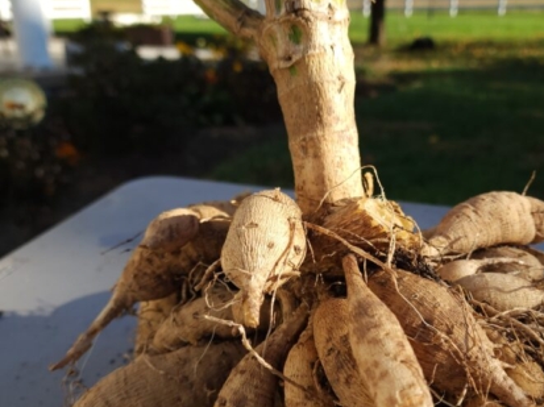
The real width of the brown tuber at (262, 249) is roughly 42 mm.
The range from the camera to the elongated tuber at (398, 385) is 459 mm.
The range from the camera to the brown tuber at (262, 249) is 494 mm.
